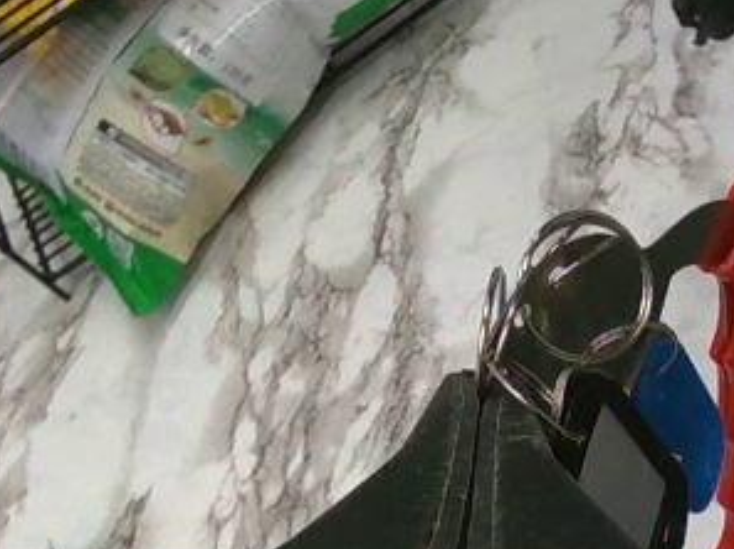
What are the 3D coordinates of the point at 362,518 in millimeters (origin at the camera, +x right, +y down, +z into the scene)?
(0, 23, 91)

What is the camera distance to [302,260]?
1.804 feet

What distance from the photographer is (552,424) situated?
140mm

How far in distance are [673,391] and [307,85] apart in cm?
44.4

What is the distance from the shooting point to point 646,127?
1.609 ft

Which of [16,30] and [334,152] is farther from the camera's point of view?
[334,152]

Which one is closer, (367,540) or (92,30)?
(367,540)

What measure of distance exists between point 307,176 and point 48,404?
0.194m

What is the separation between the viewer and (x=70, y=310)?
61.7 centimetres

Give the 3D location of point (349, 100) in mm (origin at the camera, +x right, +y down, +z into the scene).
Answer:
(-9, -108, 612)

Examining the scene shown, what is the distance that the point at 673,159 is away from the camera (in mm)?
470

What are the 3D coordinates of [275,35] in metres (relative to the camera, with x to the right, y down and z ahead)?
(-0.049, -0.132, 0.550)

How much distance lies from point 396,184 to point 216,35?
0.410 ft

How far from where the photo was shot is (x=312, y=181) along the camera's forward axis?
583mm

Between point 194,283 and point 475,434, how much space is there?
477 millimetres

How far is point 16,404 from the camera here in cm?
59.0

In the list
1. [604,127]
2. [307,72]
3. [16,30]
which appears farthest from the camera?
[307,72]

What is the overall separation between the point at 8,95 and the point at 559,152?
0.327m

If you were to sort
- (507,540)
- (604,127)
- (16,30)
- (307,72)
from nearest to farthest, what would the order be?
(507,540), (604,127), (16,30), (307,72)

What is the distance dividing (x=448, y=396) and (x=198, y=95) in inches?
17.48

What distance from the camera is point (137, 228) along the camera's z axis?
1.820 ft

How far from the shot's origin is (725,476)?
21.7 centimetres

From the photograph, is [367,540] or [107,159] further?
[107,159]
